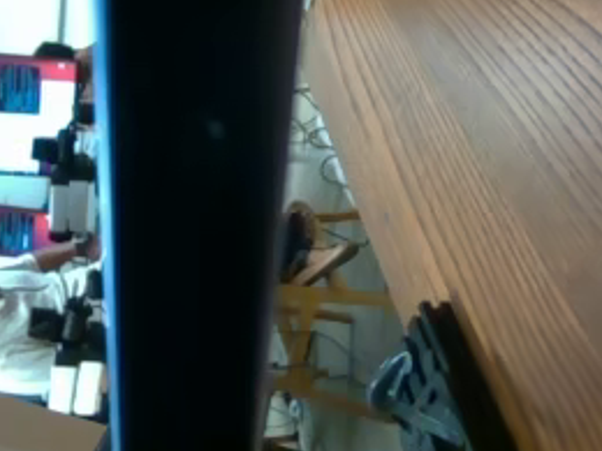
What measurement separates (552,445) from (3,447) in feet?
0.887

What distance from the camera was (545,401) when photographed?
0.409 m

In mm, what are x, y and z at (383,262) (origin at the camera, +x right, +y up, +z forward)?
(61, -28, 596)

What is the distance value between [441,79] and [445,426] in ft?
0.741

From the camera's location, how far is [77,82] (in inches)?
136.11

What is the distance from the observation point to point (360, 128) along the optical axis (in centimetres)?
64.6

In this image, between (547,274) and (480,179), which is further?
(480,179)

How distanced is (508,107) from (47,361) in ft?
6.174

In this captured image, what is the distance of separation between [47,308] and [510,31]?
189.0 centimetres

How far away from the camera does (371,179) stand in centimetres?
62.1

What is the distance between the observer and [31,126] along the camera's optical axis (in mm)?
3518

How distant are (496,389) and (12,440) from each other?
279 millimetres

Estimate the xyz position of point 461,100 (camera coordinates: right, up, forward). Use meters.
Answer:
(0.100, 0.080, 0.494)

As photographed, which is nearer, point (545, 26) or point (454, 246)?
point (545, 26)

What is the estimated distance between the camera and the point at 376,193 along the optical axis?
2.001 ft

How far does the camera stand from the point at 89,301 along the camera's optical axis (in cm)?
203.6

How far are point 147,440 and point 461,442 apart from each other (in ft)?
1.292

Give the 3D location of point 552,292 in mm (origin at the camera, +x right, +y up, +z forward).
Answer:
(125, -33, 406)

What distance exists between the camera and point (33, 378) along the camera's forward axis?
6.824 feet

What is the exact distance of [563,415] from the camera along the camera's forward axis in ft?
1.298
